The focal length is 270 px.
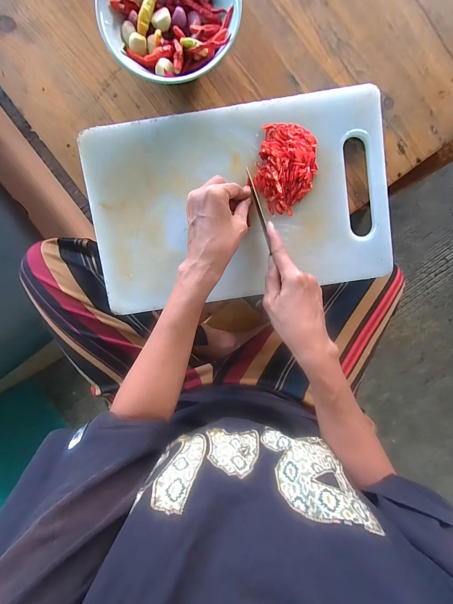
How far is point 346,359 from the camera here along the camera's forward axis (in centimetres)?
48.1

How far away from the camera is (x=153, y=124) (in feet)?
1.156

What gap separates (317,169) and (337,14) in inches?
7.66

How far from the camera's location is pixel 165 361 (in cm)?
30.7

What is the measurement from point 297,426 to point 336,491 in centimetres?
15.8

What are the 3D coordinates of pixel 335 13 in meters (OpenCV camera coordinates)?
(0.139, -0.367, 0.345)

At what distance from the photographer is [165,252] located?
376 mm

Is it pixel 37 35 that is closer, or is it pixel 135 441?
pixel 135 441

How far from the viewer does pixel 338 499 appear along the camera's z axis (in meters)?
0.216

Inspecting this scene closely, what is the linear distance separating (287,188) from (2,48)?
15.97 inches

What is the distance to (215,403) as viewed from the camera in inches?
16.36

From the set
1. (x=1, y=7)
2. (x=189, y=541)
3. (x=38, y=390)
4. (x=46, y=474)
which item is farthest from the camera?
(x=38, y=390)

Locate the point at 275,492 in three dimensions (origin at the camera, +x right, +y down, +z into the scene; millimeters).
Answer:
(39, 155, 221)

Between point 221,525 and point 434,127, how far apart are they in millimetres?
509

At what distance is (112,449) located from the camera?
0.848 ft

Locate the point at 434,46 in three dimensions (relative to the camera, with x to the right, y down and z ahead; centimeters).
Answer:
(26.6, -32.6, 34.7)

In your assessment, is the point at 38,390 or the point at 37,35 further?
the point at 38,390

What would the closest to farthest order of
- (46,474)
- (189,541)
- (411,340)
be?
(189,541) < (46,474) < (411,340)

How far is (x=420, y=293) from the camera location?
3.299 ft

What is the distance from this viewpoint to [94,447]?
0.265 m

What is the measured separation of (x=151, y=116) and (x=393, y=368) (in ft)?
3.664

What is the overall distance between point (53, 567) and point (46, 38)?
54.7 cm

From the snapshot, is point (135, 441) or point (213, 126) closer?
point (135, 441)
